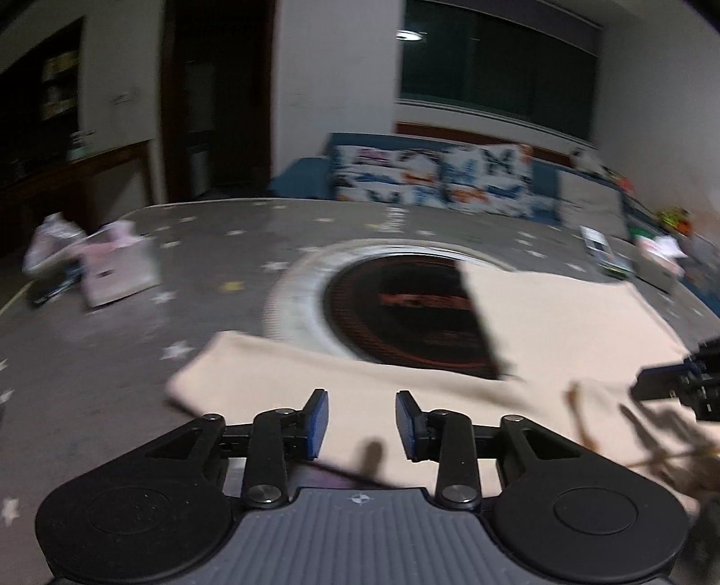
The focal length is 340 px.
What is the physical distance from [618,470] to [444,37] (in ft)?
10.32

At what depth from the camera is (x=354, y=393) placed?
0.22 m

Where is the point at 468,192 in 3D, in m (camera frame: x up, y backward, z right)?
(0.733, -1.832, 0.632)

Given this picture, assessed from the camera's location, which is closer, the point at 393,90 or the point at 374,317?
the point at 374,317

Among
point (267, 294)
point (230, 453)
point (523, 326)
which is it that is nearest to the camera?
point (230, 453)

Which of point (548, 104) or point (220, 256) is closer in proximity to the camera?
point (220, 256)

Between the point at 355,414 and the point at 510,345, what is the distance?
0.15m

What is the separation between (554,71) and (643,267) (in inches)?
119.50

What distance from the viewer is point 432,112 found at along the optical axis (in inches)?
86.39

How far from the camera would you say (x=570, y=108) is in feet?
7.48

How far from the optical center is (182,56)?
162.7cm

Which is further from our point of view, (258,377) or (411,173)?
(411,173)

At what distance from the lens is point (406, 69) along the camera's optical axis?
2.19 meters

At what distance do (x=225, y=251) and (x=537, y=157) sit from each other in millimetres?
2615

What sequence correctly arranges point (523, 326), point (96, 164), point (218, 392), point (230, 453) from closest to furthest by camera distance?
1. point (230, 453)
2. point (218, 392)
3. point (523, 326)
4. point (96, 164)

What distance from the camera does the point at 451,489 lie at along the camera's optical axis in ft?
0.20

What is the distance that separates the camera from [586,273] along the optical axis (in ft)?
1.39

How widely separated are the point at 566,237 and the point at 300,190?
1.07m

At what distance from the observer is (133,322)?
267 mm

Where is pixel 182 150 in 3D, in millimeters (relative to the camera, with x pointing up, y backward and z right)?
(1292, -2101, -1399)

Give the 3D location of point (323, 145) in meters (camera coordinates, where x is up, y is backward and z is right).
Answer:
(1.102, -1.954, -0.249)

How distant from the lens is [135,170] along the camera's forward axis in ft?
6.20

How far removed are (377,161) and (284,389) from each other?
1836mm
